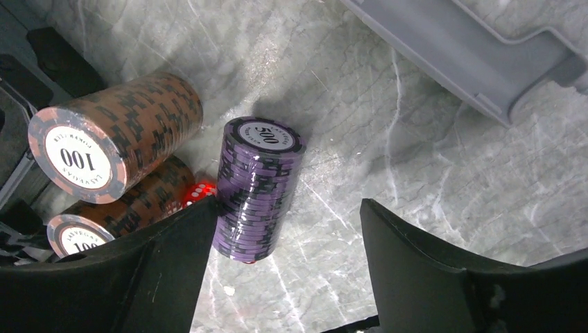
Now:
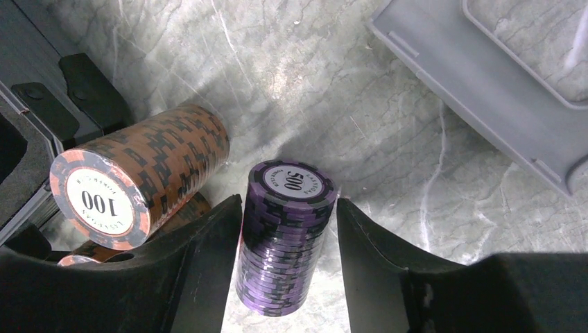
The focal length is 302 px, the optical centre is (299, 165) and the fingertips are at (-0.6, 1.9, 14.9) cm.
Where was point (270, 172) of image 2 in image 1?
[244, 127]
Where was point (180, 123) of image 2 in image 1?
[151, 87]
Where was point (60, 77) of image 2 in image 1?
[29, 49]
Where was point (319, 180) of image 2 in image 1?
[289, 134]
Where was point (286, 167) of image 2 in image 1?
[257, 123]
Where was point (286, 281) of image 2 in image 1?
[258, 232]
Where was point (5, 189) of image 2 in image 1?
out of view
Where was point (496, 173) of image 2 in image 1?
[449, 113]
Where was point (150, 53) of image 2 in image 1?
[117, 23]
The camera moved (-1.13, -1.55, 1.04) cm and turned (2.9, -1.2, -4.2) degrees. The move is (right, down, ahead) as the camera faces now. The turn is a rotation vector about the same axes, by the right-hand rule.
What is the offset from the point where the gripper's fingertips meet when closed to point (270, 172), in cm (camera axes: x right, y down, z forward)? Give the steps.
Match in image 1: (244, 127)
Lens distortion: small
With the camera's turn undone = (244, 127) rotated by (-2.9, 1.2, 4.2) degrees = (253, 139)
Disparity in y = 139 − 172 = -33 px
Pixels from centre = 139 − 165 = -26 px
Depth = (focal length × move down − pixels from centre × move ahead) / disparity = (302 × (-1.55) − (-26) × 1.04) / (-33) = (-468.1 − (-27.04)) / (-33) = -441.06 / (-33) = 13.4 cm
Right of the camera = (x − centre x) × depth / focal length = (270 − 299) × 13.4 / 302 = -1.3 cm
Down from the camera = (y − centre y) × depth / focal length = (172 − 165) × 13.4 / 302 = 0.3 cm
From the fingertips = (right, down, depth) − fingertips = (-1.3, 0.3, 13.4) − (-0.6, 1.9, 14.9) = (-0.7, -1.6, -1.5) cm
Between the fingers? no
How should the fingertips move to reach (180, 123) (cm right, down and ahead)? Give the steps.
Match in image 1: (151, 87)
Lens distortion: small
With the camera's turn undone = (151, 87) rotated by (-2.9, 1.2, 4.2) degrees = (166, 94)
Disparity in y = 94 − 123 = -29 px
Pixels from centre = 94 − 165 = -71 px
Depth = (focal length × move down − pixels from centre × move ahead) / disparity = (302 × (-1.55) − (-71) × 1.04) / (-29) = (-468.1 − (-73.84)) / (-29) = -394.26 / (-29) = 13.6 cm
Right of the camera = (x − centre x) × depth / focal length = (180 − 299) × 13.6 / 302 = -5.4 cm
Down from the camera = (y − centre y) × depth / focal length = (123 − 165) × 13.6 / 302 = -1.9 cm
From the fingertips = (right, down, depth) − fingertips = (-5.4, -1.9, 13.6) − (-0.6, 1.9, 14.9) = (-4.8, -3.8, -1.3) cm
Between the fingers? no
